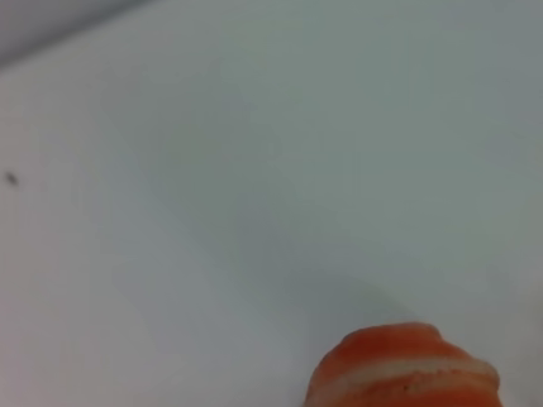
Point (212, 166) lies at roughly 12.7 inches from the camera.
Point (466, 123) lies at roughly 13.9 inches from the camera.
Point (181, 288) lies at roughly 11.2 inches from the camera.
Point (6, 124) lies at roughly 12.9 inches from the camera.
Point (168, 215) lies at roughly 12.0 inches from the camera.
